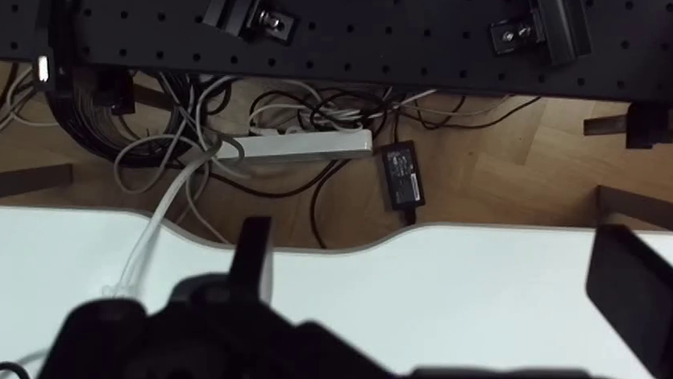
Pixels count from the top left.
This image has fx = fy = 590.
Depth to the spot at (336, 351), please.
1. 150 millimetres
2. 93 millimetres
2. 93 millimetres
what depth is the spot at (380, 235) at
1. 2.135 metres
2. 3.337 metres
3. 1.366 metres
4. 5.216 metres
3. 1.366 metres
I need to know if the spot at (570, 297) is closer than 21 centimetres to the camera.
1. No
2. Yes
1. No
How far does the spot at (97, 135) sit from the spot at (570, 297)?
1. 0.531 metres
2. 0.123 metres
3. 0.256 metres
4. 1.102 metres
4. 1.102 metres
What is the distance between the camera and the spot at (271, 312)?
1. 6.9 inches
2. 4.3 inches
2. 4.3 inches
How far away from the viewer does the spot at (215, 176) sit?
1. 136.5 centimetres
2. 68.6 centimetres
1. 136.5 centimetres
